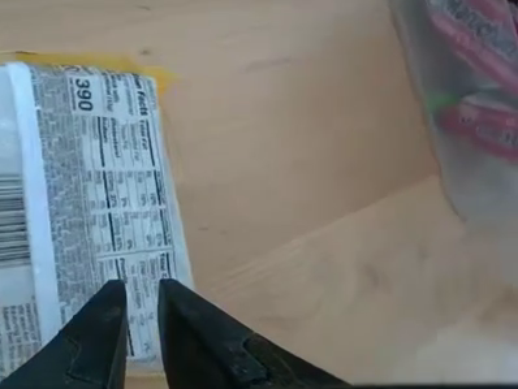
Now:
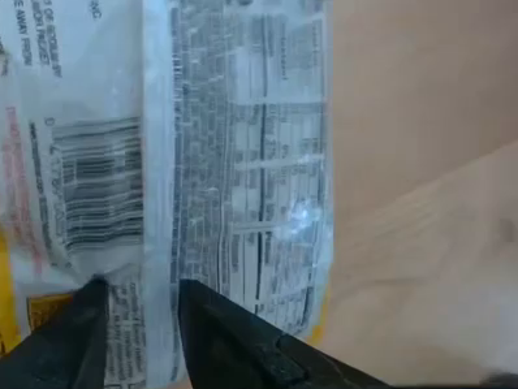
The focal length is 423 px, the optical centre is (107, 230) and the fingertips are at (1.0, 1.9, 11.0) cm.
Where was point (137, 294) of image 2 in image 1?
[32, 313]
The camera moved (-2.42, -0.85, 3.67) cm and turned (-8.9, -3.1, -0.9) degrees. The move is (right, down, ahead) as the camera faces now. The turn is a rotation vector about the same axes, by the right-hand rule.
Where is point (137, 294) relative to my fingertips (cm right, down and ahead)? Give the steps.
Match in image 1: (32, 313)
Lens distortion: small
Without the rotation = (32, 313) rotated by (8.9, 3.1, 0.9) degrees = (56, 245)
Parallax in x = 56 - 137 = -81 px
Pixels from centre = 56 - 107 = -51 px
Depth = (focal length * move right - pixels from centre * move ahead) / parallax = (423 * (-2.42) - (-51) * 3.67) / (-81) = (-1023.66 - (-187.17)) / (-81) = -836.49 / (-81) = 10.3 cm
Right of the camera = (x - centre x) * depth / focal length = (137 - 107) * 10.3 / 423 = 0.7 cm
Down from the camera = (y - centre y) * depth / focal length = (294 - 230) * 10.3 / 423 = 1.6 cm
Offset = (right, down, depth) - fingertips = (0.7, 1.6, 10.3) - (1.0, 1.9, 11.0) = (-0.3, -0.3, -0.7) cm
Would the fingertips close on that exact spot? yes
